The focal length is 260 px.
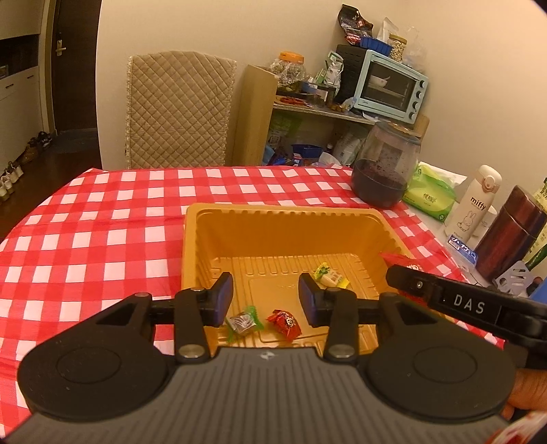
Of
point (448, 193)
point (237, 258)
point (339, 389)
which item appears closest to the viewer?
point (339, 389)

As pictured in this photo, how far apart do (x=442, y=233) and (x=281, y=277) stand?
42.6 centimetres

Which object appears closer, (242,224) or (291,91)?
(242,224)

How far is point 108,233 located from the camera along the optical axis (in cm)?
30.3

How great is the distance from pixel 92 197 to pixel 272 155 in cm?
80.6

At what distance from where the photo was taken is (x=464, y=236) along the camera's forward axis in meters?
0.433

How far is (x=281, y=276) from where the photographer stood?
313 millimetres

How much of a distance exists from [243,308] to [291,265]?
93mm

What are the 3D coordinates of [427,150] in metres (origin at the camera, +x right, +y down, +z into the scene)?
(0.864, -0.353, 1.141)

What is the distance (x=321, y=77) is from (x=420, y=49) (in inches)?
23.56

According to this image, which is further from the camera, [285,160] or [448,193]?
[285,160]

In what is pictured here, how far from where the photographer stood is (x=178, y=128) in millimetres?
937

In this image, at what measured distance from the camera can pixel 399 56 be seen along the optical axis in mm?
926

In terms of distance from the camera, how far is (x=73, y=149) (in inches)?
75.15

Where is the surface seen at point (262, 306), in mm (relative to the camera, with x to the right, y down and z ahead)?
(-5, 102, 273)

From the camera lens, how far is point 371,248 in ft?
1.132

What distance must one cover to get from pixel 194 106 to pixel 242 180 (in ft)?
2.026

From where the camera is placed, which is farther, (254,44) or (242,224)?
(254,44)

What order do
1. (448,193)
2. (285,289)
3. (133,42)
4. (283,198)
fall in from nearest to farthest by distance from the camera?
(285,289) < (283,198) < (448,193) < (133,42)

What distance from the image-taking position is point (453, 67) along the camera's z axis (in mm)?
847

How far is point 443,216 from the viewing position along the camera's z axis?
51.0 cm

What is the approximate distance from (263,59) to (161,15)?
535 millimetres

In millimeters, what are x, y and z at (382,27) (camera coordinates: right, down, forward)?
(625, -1017, 985)
